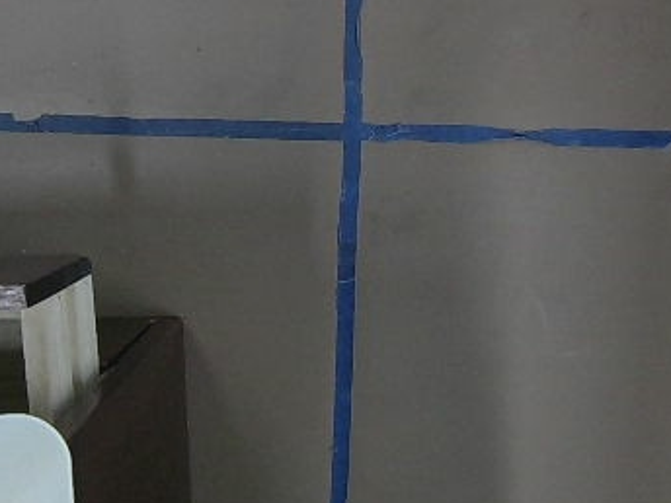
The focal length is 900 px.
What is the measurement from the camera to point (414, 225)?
511mm

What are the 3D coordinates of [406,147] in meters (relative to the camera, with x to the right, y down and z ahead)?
(0.040, -0.058, 0.504)

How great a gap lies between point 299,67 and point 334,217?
0.086m

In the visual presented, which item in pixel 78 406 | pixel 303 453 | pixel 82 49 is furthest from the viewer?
pixel 303 453

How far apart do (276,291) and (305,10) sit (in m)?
0.158

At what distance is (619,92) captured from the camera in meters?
0.496

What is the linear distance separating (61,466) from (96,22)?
0.280 m

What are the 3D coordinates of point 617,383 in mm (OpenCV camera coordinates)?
(163, 76, 521)

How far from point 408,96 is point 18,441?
0.290 m

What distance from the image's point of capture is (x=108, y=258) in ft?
1.704

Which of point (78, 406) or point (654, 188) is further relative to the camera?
point (654, 188)

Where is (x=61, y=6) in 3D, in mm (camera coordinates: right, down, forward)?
(-152, -136, 498)

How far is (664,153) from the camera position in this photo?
19.70 inches

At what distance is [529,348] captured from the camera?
20.46 inches

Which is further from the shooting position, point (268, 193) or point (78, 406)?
point (268, 193)

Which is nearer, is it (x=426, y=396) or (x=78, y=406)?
(x=78, y=406)

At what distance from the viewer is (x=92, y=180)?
1.682 ft

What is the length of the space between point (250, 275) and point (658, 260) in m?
0.231

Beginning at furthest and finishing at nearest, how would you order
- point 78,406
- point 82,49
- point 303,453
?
1. point 303,453
2. point 82,49
3. point 78,406

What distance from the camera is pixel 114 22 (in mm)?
499

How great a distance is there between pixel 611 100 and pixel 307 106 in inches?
6.62

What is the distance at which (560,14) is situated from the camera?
49.1 centimetres

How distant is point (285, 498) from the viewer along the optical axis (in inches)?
21.18
